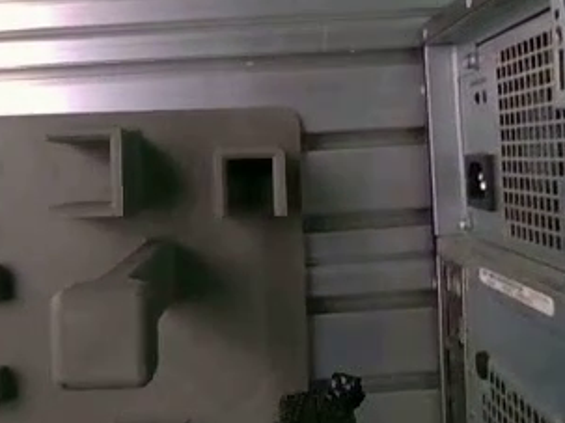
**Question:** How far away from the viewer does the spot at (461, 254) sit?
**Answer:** approx. 31.6 centimeters

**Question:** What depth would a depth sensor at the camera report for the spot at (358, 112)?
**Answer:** approx. 35.7 centimeters

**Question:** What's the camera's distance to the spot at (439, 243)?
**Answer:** approx. 34.9 centimeters

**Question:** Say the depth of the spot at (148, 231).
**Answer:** approx. 35.0 centimeters

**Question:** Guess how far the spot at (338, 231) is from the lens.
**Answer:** approx. 36.1 centimeters

